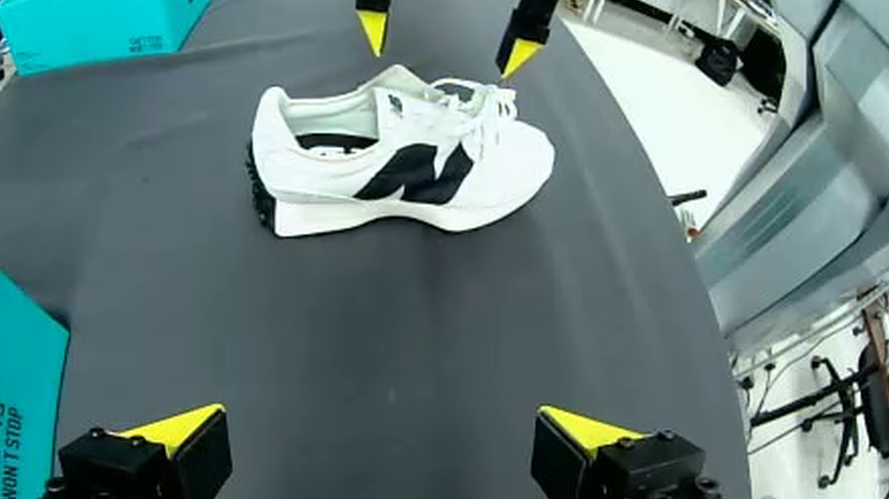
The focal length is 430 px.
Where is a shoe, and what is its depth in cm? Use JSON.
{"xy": [403, 146], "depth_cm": 31.6}
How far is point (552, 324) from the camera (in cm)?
35.1
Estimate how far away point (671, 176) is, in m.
1.678
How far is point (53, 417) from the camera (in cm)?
24.2
